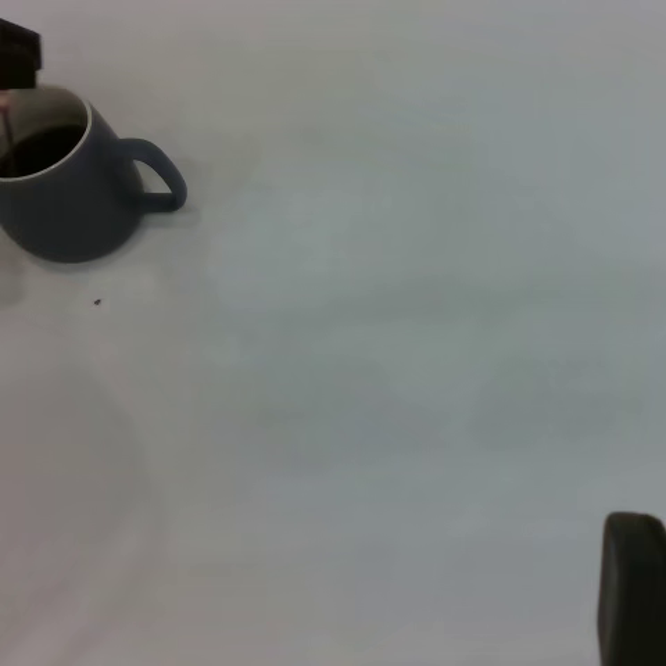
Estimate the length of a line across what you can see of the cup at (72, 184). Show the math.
True size ≈ 10.2 cm
Opposite edges: (30, 251), (110, 127)
Size in the image = √((110 − 30)² + (251 − 127)²) = 148 px
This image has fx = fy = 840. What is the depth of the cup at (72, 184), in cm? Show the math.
Depth = focal length × true size / size in the image = 840 × 10.2 / 148 = 57.9 cm
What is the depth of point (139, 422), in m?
0.517
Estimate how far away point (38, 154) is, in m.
0.576
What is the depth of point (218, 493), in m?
0.492
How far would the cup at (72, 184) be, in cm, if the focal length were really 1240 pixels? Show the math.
Depth = focal length × true size / size in the image = 1240 × 10.2 / 148 = 85.5 cm
